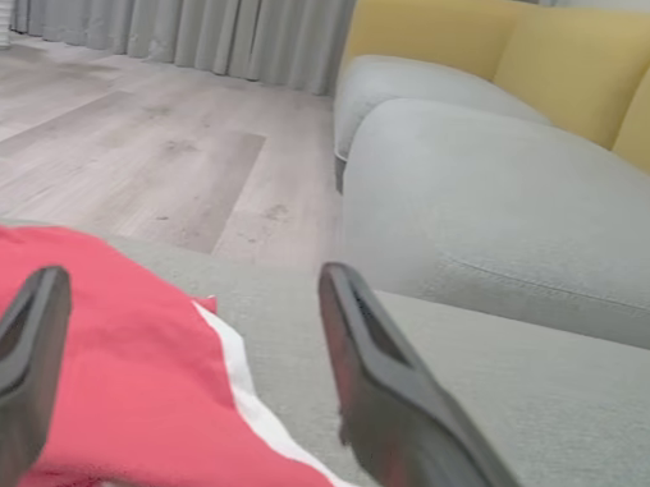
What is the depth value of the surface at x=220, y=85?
Approx. 320.7 centimetres.
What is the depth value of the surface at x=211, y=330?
Approx. 30.0 centimetres.
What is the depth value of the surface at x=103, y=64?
Approx. 309.0 centimetres.
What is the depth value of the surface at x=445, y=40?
Approx. 282.8 centimetres.
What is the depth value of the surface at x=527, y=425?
Approx. 34.9 centimetres.
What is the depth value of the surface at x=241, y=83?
Approx. 339.3 centimetres.
